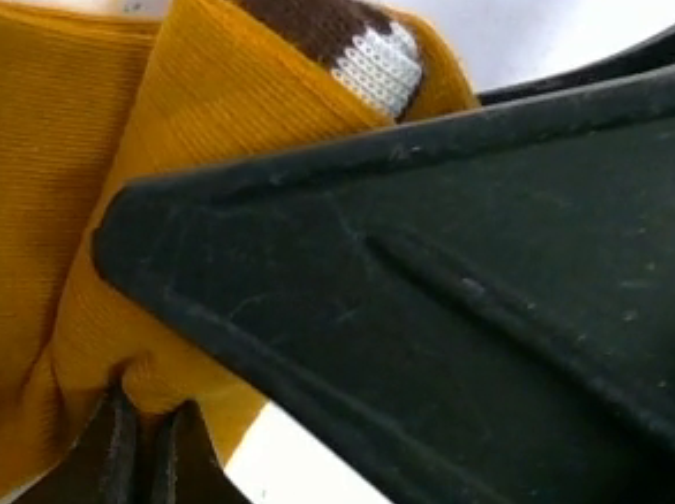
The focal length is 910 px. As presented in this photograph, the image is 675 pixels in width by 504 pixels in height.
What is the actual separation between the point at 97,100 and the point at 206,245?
0.05 m

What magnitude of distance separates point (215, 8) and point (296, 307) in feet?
0.16

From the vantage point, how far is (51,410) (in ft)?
0.49

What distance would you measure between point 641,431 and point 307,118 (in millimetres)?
57

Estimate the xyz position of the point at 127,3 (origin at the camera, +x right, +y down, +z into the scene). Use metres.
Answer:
(-0.035, -0.041, 0.147)

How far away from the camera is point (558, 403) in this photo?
10.4 cm

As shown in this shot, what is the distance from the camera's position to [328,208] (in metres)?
0.11

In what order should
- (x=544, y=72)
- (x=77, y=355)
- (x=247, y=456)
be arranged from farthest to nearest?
(x=544, y=72) > (x=247, y=456) > (x=77, y=355)

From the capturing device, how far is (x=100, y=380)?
14.1 cm

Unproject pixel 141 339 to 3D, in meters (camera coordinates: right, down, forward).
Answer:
(-0.030, 0.013, 0.135)

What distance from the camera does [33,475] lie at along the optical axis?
0.490ft

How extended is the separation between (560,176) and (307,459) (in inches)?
5.03

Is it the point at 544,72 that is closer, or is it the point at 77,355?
the point at 77,355

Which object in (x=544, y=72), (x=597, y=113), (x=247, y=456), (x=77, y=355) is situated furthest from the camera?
(x=544, y=72)

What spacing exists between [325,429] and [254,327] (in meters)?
0.01

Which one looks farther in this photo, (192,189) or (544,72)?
(544,72)

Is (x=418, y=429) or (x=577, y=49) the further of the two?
(x=577, y=49)

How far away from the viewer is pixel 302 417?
108 mm

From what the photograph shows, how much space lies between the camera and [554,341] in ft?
0.34

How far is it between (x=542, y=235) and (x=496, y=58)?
141 mm

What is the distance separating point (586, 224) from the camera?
0.10 m

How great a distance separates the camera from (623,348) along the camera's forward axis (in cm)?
10.3

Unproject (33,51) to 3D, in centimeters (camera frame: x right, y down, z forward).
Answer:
(-4.5, -3.0, 13.1)
